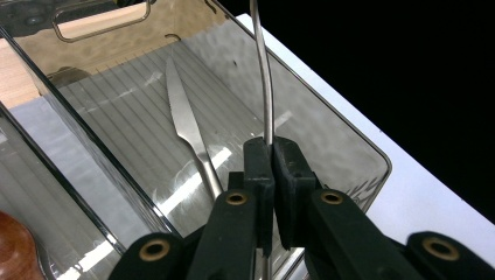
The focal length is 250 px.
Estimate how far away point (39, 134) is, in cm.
19.8
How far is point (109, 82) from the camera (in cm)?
24.3
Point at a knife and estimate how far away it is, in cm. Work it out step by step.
Position in the image: (182, 116)
Edge pixels: (178, 133), (198, 126)
Size in the image = √((198 - 178)² + (133 - 126)²) = 21 px
Real size ≈ 2.0 cm
Distance = focal length × real size / size in the image = 250 × 2.0 / 21 = 23.8 cm
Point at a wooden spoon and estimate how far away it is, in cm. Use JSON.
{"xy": [19, 266], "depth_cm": 14.5}
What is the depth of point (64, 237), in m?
0.171
